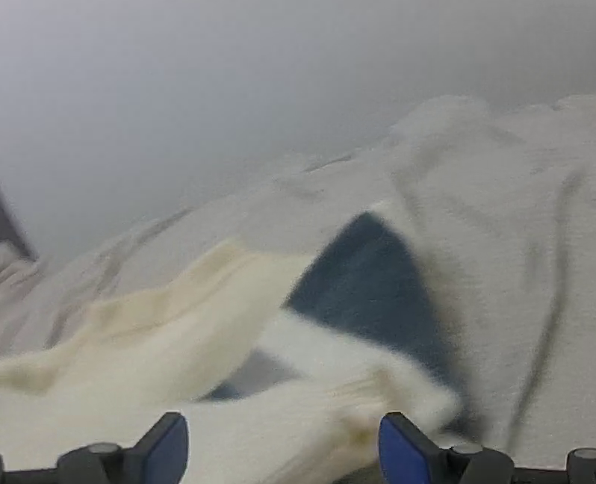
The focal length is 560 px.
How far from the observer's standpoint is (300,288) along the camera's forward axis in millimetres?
340

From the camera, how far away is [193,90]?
120.2 centimetres

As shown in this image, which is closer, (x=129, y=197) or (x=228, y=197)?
(x=228, y=197)

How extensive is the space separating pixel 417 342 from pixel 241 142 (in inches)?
40.28

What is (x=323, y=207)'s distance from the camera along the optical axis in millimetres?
534

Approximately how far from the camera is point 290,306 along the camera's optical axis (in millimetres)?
333

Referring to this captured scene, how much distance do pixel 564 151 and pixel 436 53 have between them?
662mm

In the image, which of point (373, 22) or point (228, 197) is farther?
point (373, 22)

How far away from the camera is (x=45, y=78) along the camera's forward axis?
1294 mm

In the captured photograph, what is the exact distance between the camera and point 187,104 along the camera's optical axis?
1.225 meters

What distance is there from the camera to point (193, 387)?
1.135ft

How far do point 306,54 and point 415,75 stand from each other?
0.222 metres

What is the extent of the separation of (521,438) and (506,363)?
5.1 cm

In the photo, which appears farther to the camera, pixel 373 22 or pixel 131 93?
pixel 131 93

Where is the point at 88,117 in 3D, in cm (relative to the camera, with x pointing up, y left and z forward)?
(32.4, 52.4, 131.6)

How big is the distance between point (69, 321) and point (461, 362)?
450 millimetres

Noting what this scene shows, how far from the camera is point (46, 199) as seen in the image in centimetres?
148.1

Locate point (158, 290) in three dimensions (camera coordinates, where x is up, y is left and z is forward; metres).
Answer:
(-0.042, 0.124, 0.485)

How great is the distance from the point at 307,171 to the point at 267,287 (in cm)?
25.8

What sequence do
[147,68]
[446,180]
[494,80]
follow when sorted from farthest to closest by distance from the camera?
[147,68]
[494,80]
[446,180]

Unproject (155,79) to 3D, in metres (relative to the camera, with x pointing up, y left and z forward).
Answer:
(0.378, 0.322, 1.214)

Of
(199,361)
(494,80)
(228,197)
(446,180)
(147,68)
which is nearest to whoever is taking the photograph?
(199,361)

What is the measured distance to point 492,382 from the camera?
260mm
